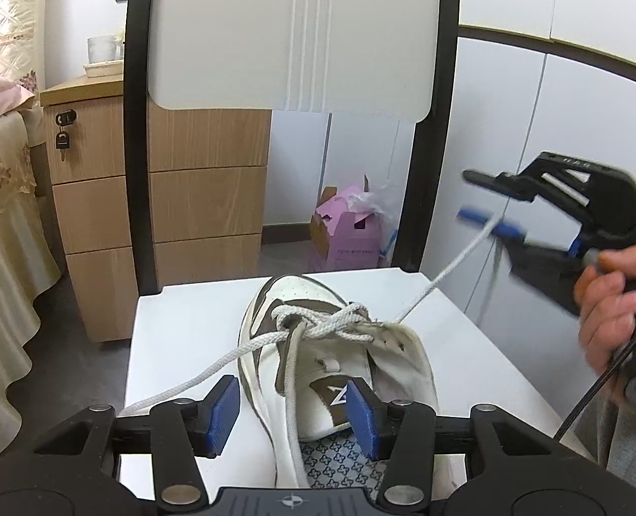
Which object lies further away from the lens, the spot at column 566, row 40 or the spot at column 522, row 78? Reply in plain English.
Answer:
Of the spot at column 566, row 40 and the spot at column 522, row 78, the one sitting further away is the spot at column 522, row 78.
Which object lies further away from the lens, the spot at column 528, row 404 or the spot at column 422, row 63? Reply in plain English.
Answer:
Of the spot at column 528, row 404 and the spot at column 422, row 63, the one sitting further away is the spot at column 422, row 63.
Which object lies further away from the lens, the spot at column 533, row 301 or the spot at column 204, row 103? Reply in plain English.
Answer:
Of the spot at column 533, row 301 and the spot at column 204, row 103, the one sitting further away is the spot at column 533, row 301.
For the log: distance between the spot at column 422, row 63 and the spot at column 533, row 301? Reply in plain English.
Answer:
Straight-line distance, the spot at column 422, row 63 to the spot at column 533, row 301: 40.2 centimetres.
Find the distance between the spot at column 453, row 50 and the camera. Reply in plain English.
Answer:
Seen from the camera, the spot at column 453, row 50 lies at a depth of 36.7 centimetres.
